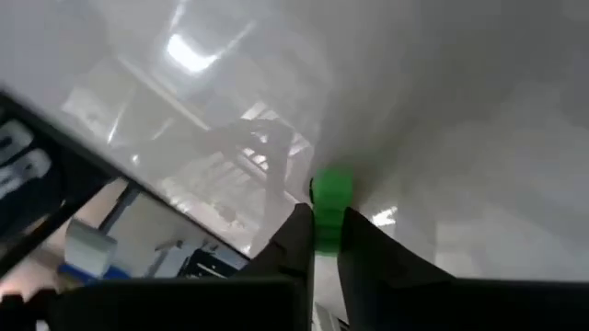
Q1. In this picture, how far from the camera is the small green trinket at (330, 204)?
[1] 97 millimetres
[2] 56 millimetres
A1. 1

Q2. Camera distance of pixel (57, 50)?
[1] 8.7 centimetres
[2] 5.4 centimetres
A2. 1

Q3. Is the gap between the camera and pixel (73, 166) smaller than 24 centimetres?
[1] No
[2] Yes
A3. 2

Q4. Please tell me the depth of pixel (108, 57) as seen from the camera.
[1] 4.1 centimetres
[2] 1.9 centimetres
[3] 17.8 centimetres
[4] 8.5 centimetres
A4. 4

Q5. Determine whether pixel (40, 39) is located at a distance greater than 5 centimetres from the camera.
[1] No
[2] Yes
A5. 2

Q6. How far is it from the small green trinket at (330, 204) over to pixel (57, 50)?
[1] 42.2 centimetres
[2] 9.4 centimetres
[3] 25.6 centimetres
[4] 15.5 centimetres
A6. 2

